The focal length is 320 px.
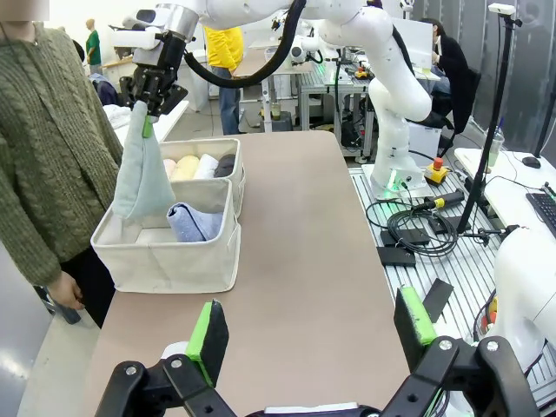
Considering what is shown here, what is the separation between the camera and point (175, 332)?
0.554 meters

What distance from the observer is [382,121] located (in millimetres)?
1008

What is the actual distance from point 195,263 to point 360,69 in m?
2.635

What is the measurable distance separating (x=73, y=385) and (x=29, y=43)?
1.532m

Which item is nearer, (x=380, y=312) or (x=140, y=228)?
(x=380, y=312)

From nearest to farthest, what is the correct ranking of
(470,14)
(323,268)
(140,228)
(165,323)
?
(165,323) < (323,268) < (140,228) < (470,14)

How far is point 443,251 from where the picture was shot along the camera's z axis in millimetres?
831

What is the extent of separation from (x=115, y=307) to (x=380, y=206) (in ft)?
2.875

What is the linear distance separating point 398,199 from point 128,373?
110.1 centimetres

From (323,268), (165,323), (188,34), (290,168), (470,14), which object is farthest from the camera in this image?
(470,14)

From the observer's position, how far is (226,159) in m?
0.901

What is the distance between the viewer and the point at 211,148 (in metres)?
0.910

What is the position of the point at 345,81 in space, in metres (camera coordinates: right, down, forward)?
(0.571, -1.072, 2.406)

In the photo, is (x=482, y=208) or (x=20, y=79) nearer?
(x=20, y=79)

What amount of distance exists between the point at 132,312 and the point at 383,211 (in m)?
0.830

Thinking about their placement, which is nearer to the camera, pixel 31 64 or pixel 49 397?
pixel 31 64

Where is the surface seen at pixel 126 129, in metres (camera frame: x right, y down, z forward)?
(-0.785, -0.428, 1.492)

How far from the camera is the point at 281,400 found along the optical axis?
44.7 cm

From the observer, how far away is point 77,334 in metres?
1.437

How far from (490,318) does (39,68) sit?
1221 millimetres

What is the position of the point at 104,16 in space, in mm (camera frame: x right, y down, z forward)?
(-2493, -2831, 3479)

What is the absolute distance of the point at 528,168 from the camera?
1076 millimetres

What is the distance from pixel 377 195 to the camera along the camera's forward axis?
1109 millimetres
